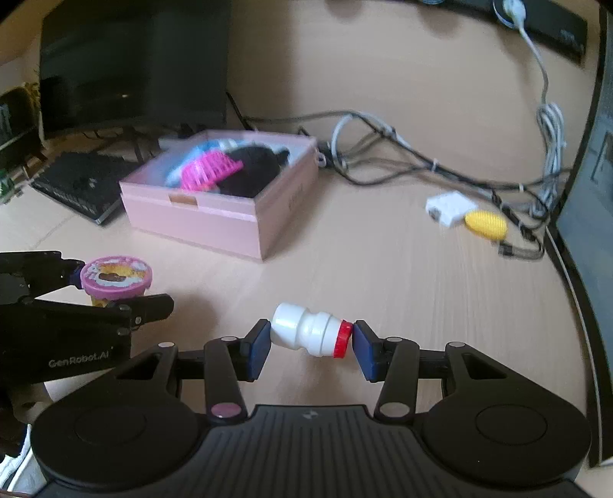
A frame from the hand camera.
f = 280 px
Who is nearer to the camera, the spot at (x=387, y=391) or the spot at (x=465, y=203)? The spot at (x=387, y=391)
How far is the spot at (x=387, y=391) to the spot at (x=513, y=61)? 480 millimetres
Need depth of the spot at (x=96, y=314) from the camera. 110 millimetres
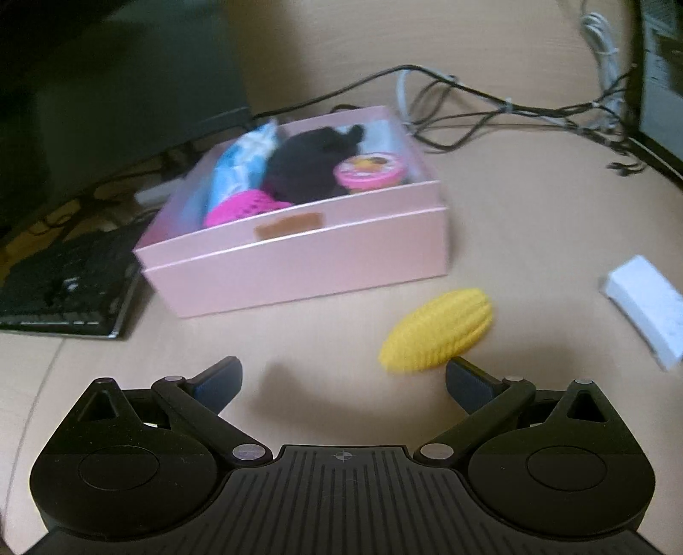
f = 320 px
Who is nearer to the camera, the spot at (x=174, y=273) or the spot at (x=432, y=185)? The spot at (x=432, y=185)
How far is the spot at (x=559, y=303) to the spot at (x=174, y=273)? 241 millimetres
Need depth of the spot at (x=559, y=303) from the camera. 160 millimetres
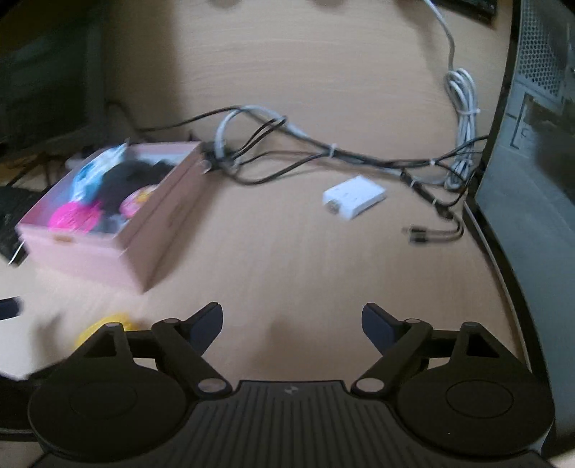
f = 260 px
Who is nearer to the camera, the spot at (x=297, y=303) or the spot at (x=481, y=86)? The spot at (x=297, y=303)
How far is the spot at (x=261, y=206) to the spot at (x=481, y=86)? 375 millimetres
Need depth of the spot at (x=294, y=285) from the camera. 240 millimetres
